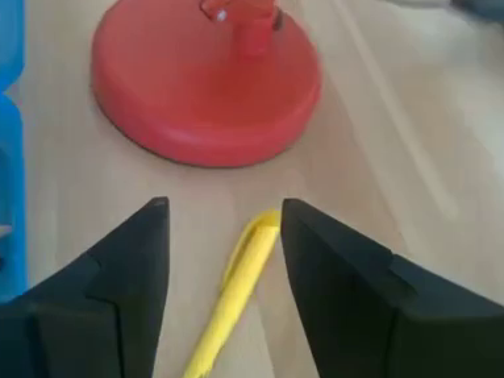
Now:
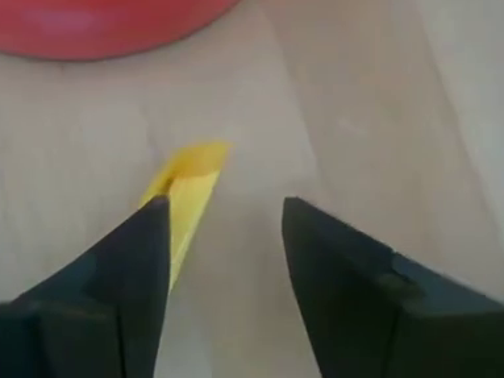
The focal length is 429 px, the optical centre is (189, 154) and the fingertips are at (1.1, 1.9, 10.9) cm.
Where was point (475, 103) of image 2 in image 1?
[407, 218]
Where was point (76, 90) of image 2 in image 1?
[196, 182]
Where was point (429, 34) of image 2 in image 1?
[380, 182]
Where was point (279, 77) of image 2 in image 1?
[303, 190]
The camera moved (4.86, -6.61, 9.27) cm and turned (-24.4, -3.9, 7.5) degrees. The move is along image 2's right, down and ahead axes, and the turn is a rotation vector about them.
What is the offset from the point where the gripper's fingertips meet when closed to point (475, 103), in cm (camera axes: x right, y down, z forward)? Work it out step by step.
Same point in image 1: (407, 218)
Lens distortion: small
With the camera's turn undone = (407, 218) rotated by (24.4, 3.9, -7.5) degrees = (451, -3)
Shift in y = -3 − 103 = -106 px
Pixels from centre = -3 − 154 = -157 px
Depth = (focal length × move down − pixels from centre × move ahead) / shift = (429 × (-6.61) − (-157) × 9.27) / (-106) = (-2835.69 − (-1455.39)) / (-106) = -1380.3 / (-106) = 13.0 cm
Right of the camera = (x − centre x) × depth / focal length = (475 − 189) × 13.0 / 429 = 8.7 cm
Down from the camera = (y − centre y) × depth / focal length = (103 − 154) × 13.0 / 429 = -1.5 cm
Offset = (right, down, depth) − fingertips = (8.7, -1.5, 13.0) − (1.1, 1.9, 10.9) = (7.6, -3.4, 2.1) cm
If I closed now, would that point be between the fingertips? no
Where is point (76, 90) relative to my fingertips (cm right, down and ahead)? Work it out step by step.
Same point in image 1: (196, 182)
Lens distortion: small
With the camera's turn undone = (196, 182) rotated by (24.4, 3.9, -7.5) degrees = (218, -11)
Shift in x = 218 − 76 = 142 px
Pixels from centre = 218 − 189 = 29 px
Depth = (focal length × move right − pixels from centre × move ahead) / shift = (429 × 4.86 − 29 × 9.27) / 142 = (2084.94 − 268.83) / 142 = 1816.11 / 142 = 12.8 cm
Right of the camera = (x − centre x) × depth / focal length = (76 − 189) × 12.8 / 429 = -3.4 cm
Down from the camera = (y − centre y) × depth / focal length = (90 − 154) × 12.8 / 429 = -1.9 cm
Offset = (right, down, depth) − fingertips = (-3.4, -1.9, 12.8) − (1.1, 1.9, 10.9) = (-4.5, -3.8, 1.9) cm
If I closed now, would that point be between the fingertips? no
